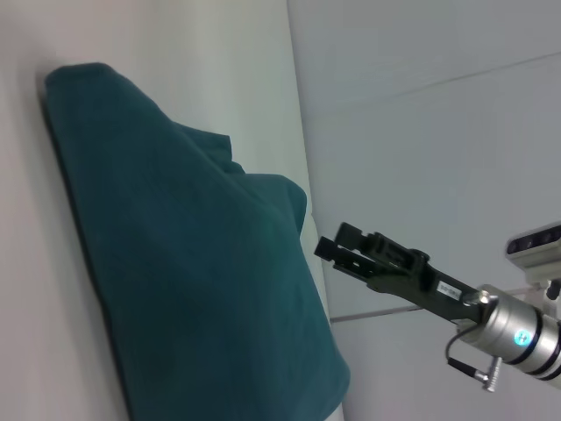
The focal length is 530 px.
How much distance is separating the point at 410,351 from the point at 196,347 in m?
0.604

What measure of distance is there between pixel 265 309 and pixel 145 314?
0.198ft

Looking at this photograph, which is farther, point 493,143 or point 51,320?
point 493,143

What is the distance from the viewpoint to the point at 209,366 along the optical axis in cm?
25.8

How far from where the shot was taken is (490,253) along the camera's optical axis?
787 mm

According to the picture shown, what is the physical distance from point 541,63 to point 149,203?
0.773 metres

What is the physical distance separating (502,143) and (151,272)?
2.328 ft

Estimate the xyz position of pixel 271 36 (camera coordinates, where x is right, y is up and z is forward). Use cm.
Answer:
(-0.5, 28.2, 85.0)

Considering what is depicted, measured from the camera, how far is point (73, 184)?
0.841ft

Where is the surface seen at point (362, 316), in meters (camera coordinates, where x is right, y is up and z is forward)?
(0.138, -0.160, 0.837)

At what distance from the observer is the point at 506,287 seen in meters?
0.767

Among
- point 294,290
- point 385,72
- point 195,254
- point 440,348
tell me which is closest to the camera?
point 195,254

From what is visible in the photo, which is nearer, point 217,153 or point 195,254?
point 195,254

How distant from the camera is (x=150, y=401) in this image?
0.849 feet

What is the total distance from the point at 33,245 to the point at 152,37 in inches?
8.78

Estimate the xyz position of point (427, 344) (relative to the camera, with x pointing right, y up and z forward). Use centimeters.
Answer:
(22.4, -19.1, 78.8)

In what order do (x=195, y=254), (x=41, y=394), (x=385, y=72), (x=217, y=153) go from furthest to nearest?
(x=385, y=72) → (x=217, y=153) → (x=195, y=254) → (x=41, y=394)

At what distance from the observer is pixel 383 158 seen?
0.893 metres

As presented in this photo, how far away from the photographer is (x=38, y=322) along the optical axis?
0.221 metres

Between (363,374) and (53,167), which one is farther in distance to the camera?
(363,374)

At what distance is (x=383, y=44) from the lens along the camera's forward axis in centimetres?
94.9

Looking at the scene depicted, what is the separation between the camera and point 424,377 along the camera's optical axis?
778mm

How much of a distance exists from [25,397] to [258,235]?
0.425 ft
